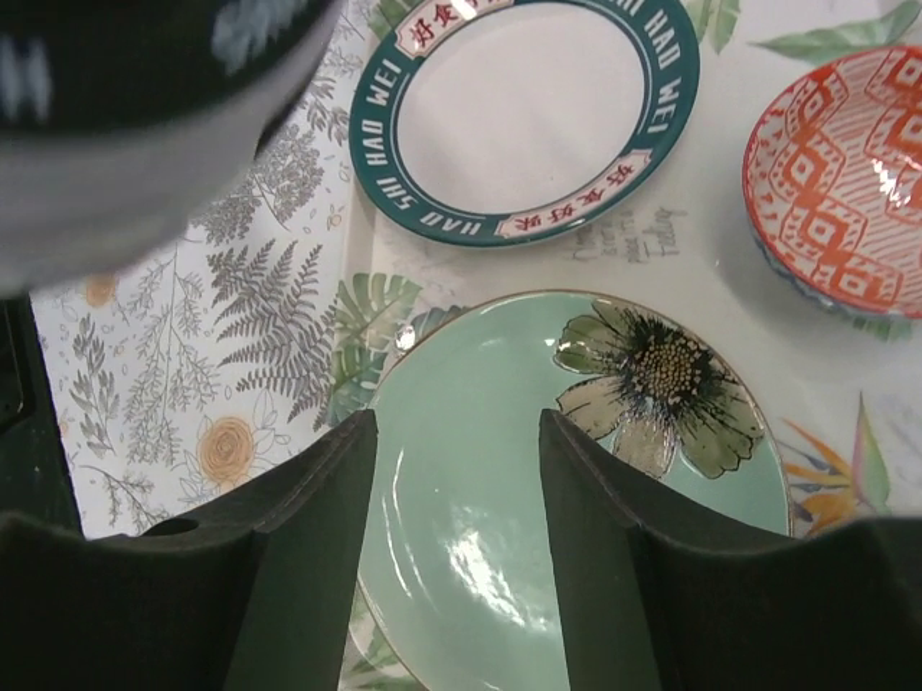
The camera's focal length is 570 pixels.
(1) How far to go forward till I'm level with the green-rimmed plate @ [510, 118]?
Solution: 23.8 centimetres
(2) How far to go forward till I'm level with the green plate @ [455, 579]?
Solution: 0.8 centimetres
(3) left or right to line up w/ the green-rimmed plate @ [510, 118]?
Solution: Right
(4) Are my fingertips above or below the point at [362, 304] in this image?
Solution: Below
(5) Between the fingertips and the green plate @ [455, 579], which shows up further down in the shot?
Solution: The green plate @ [455, 579]
